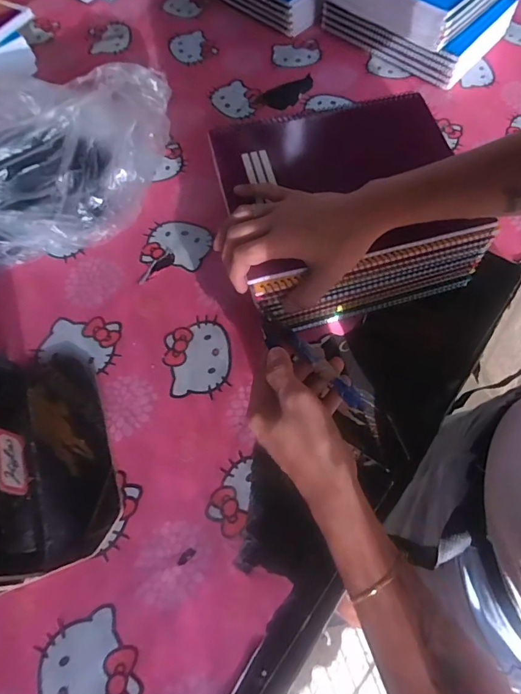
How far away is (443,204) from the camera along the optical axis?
0.357 m

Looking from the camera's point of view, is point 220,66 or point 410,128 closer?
point 410,128

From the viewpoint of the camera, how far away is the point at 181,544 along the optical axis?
1.421 ft

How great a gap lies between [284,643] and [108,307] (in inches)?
15.10

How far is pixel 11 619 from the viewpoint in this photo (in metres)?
0.427

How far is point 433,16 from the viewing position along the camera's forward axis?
1.850 feet

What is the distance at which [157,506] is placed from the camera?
0.450m

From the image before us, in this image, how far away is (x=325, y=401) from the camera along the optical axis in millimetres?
410

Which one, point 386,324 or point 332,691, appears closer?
point 386,324

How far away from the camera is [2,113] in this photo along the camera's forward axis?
639mm

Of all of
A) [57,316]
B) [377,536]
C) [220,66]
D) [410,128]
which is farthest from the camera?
[220,66]

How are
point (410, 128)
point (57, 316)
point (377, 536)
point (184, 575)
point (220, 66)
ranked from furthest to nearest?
point (220, 66), point (57, 316), point (410, 128), point (184, 575), point (377, 536)

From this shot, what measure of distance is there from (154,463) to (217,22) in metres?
0.757

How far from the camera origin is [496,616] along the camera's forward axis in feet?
1.209

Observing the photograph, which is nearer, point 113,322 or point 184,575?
point 184,575

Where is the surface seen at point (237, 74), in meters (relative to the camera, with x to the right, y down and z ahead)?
(-0.035, -0.447, 0.695)

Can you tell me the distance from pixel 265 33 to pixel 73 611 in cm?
85.0

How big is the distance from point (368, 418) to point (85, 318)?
33.9cm

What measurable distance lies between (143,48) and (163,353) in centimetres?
57.1

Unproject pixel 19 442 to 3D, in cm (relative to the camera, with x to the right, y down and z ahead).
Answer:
(-21.4, 8.3, 44.5)

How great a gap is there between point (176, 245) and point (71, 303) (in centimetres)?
13.8

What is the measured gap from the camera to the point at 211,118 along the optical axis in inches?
25.72

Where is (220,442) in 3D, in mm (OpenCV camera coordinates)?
(-36, 93, 464)
